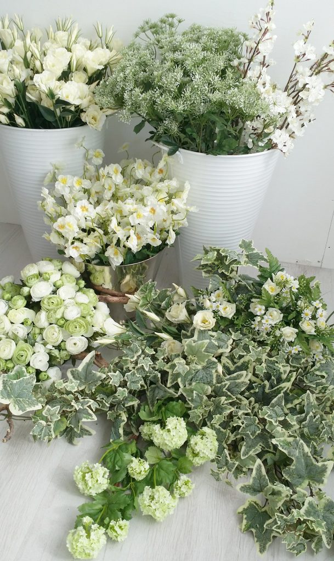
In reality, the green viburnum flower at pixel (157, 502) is 0.07 m wide.
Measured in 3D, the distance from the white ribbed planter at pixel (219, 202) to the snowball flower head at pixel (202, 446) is 0.56 m.
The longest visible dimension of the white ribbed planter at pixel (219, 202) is 0.32 m.
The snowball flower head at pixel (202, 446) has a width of 0.08 m.
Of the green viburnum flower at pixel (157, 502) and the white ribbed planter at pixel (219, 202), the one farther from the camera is the white ribbed planter.
